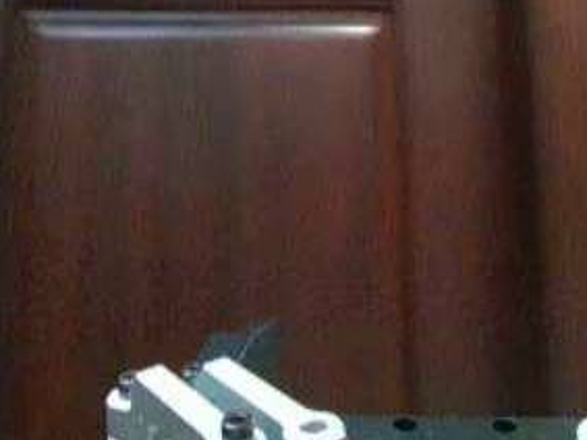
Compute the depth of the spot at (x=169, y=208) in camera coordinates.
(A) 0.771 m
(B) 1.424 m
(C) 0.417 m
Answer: (A) 0.771 m
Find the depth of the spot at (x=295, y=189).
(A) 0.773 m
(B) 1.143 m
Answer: (A) 0.773 m
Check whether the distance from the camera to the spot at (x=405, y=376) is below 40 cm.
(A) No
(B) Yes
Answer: (A) No
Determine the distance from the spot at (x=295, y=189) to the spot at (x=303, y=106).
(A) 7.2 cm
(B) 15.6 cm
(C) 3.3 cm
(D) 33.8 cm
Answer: (A) 7.2 cm
